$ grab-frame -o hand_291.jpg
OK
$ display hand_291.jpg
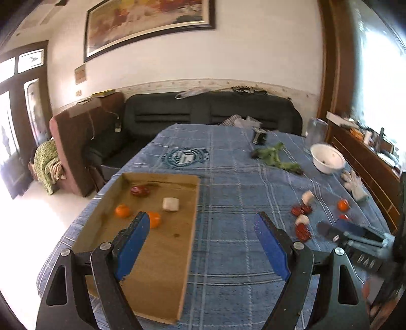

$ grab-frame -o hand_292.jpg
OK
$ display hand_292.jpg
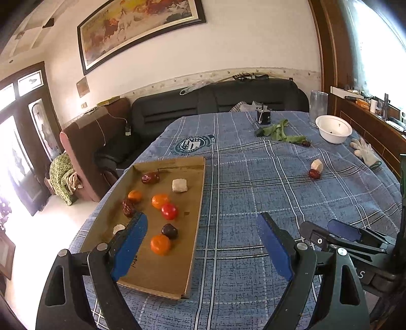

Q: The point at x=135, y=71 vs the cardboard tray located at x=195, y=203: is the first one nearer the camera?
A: No
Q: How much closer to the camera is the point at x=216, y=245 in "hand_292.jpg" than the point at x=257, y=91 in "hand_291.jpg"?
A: 1110mm
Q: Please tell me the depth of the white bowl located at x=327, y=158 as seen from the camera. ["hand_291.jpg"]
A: 458mm
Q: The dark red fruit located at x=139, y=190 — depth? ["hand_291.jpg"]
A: 334mm
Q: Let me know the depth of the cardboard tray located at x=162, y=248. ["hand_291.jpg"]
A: 240mm
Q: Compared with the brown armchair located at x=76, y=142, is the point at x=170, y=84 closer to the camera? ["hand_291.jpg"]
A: No
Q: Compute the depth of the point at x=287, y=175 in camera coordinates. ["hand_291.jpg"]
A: 399mm
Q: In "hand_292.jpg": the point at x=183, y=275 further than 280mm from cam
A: No
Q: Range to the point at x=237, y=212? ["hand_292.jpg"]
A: 269mm
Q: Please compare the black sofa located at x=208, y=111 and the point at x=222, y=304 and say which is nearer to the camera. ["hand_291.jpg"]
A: The point at x=222, y=304
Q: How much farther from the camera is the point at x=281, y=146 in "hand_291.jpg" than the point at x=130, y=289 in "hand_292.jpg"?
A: 400mm
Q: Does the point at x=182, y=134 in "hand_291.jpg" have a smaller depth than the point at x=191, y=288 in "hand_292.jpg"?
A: No
